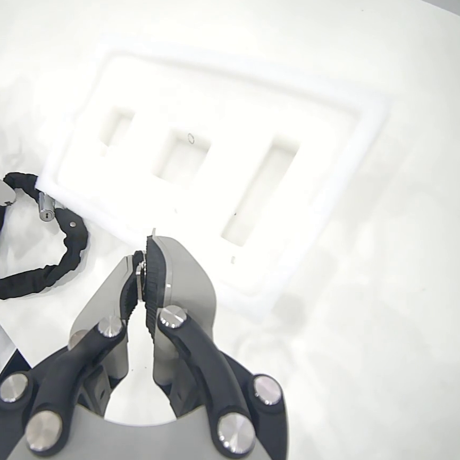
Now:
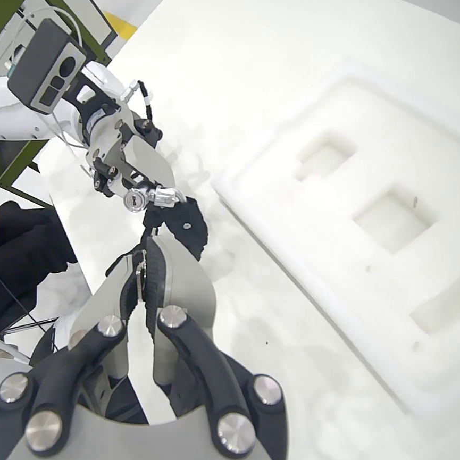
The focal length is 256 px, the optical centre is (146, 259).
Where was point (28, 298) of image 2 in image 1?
out of view
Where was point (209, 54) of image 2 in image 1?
[36, 34]
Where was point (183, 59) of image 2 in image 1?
[15, 44]
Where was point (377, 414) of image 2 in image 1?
[232, 332]
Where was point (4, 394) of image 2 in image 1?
on the gripper
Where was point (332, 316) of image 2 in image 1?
hidden
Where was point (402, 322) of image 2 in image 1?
[219, 242]
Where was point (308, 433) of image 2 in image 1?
hidden
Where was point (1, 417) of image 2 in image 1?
on the gripper
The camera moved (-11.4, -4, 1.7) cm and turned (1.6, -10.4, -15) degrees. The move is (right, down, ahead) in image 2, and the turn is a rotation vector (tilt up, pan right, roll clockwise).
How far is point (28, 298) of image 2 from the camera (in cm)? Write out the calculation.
Match in image 1: out of view, so can't triangulate
Depth by eye ≈ 78.0 cm
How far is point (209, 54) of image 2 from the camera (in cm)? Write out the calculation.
Match in image 1: (36, 34)
Lens distortion: too large to triangulate
Depth by eye ≈ 41.3 cm
